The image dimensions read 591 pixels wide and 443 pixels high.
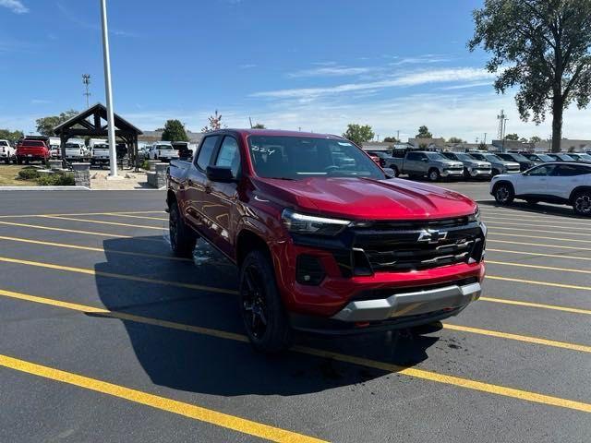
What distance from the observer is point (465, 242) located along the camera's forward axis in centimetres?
361

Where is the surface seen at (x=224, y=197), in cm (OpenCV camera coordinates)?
(-71, -24, 453)

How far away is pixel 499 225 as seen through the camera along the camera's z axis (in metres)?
11.3

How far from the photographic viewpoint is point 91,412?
294cm

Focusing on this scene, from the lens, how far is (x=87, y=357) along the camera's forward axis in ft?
12.1

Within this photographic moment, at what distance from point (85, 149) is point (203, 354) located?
38.3m

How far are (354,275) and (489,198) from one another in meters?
17.3

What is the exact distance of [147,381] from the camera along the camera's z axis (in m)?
3.34

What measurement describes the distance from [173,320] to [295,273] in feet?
6.09

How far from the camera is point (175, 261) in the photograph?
265 inches

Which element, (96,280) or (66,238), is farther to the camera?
(66,238)

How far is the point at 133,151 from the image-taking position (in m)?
31.8

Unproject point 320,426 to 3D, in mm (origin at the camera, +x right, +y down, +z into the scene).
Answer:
(160, 1293, 2855)

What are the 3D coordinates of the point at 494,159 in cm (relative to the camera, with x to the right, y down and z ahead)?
(1375, -431, 3136)

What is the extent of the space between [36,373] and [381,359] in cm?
270

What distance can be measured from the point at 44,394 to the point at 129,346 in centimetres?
82

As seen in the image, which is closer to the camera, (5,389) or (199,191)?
(5,389)

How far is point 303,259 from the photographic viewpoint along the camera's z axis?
3.16 metres

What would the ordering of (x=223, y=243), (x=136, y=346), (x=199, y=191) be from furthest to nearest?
(x=199, y=191)
(x=223, y=243)
(x=136, y=346)

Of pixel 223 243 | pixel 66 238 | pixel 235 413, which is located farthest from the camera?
pixel 66 238

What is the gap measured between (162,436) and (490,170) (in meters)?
29.1

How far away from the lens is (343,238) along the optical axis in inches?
123

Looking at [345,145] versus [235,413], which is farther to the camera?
[345,145]
